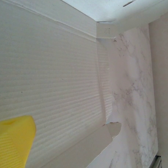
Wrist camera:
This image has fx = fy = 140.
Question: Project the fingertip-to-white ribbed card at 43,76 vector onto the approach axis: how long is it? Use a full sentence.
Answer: Along the tool axis, the white ribbed card at 43,76 sits beyond the tool tip by 0.04 meters.

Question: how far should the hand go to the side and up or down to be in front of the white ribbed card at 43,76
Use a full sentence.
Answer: To face the white ribbed card at 43,76 head-on, the hand should translate 0.06 meters to the left and 0.01 meters up.

